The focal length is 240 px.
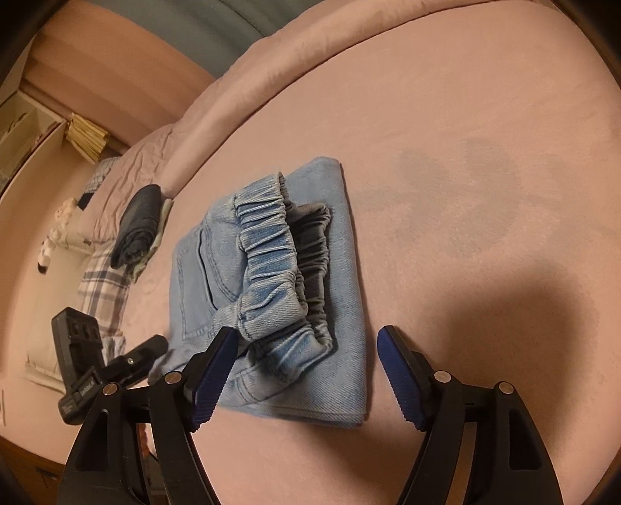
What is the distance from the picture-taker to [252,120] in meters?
0.412

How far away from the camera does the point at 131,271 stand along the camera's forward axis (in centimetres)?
57.0

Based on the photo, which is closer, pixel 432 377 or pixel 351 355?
pixel 432 377

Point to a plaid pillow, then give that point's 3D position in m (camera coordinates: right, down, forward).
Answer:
(105, 295), at (-0.713, 0.110, 0.611)

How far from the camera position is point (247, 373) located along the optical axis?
125mm

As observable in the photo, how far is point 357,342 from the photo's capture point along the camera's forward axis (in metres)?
0.116

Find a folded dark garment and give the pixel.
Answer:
(140, 222)

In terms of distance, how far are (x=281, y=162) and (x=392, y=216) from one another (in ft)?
0.556

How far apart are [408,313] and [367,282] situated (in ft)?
0.101

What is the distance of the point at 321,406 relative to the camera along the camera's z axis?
10.7cm

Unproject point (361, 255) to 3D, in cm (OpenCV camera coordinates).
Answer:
(3.1, -0.5, 14.2)

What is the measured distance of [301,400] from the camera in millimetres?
114

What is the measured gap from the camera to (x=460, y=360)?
85 mm

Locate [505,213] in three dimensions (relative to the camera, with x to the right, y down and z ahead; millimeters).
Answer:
(100, -26, 92)

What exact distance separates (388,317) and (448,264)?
0.041m

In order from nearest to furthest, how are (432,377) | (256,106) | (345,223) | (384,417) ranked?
(432,377), (384,417), (345,223), (256,106)

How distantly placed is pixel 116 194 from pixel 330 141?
1116 millimetres

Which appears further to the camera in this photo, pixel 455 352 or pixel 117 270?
pixel 117 270

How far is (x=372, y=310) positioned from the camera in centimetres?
12.4

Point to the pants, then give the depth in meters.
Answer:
(272, 280), 0.116 meters
